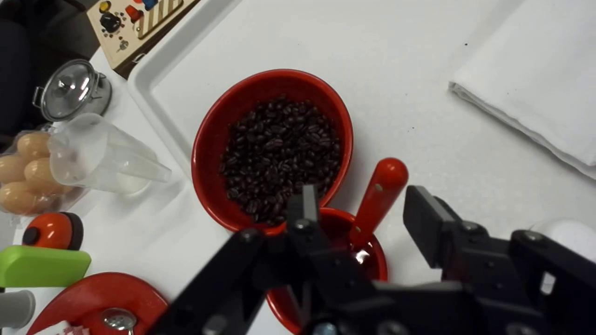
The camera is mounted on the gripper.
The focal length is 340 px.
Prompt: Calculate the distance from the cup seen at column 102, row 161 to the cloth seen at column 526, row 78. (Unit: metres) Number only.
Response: 0.400

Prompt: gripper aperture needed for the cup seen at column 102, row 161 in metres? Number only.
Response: 0.071

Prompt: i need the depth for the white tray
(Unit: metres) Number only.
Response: 0.366

